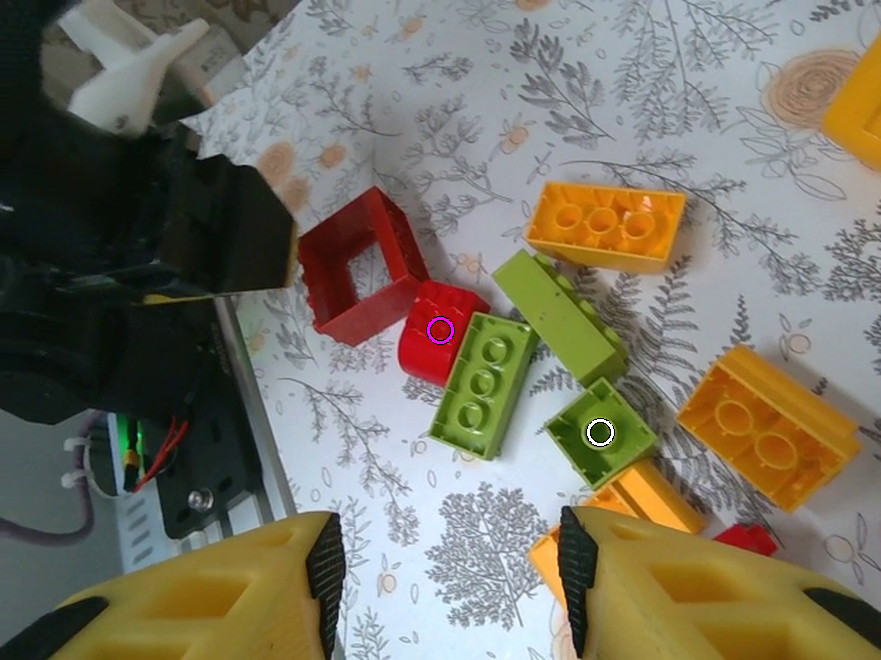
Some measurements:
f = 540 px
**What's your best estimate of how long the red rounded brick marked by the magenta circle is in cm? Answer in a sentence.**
My estimate is 4.8 centimeters.

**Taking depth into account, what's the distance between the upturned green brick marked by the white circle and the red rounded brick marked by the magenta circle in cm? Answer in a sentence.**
That's roughly 8.8 centimeters.

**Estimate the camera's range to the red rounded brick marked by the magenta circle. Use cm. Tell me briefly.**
About 26.0 centimeters.

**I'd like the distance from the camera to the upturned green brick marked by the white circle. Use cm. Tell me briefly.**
21.5 centimeters, roughly.

